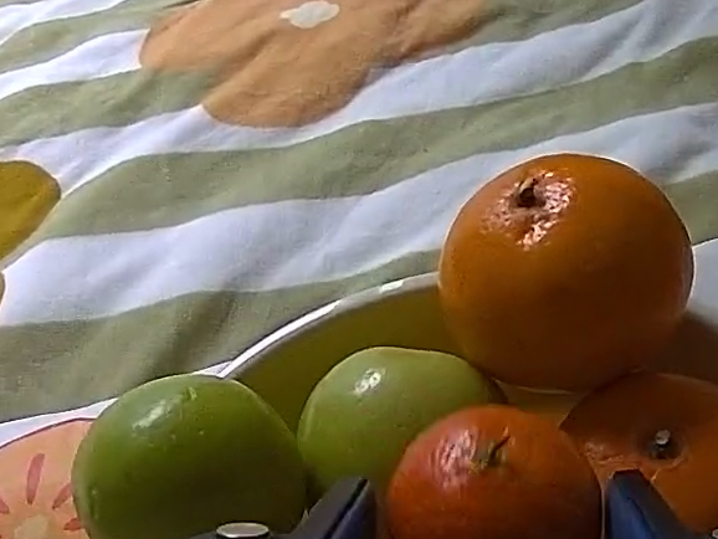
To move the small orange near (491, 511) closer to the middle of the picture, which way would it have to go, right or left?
left
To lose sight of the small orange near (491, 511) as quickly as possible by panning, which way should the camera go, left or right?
left
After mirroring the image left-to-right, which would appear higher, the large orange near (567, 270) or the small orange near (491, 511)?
the large orange
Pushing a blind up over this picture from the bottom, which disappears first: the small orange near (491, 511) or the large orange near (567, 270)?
the small orange
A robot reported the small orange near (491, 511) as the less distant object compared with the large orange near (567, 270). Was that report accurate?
yes
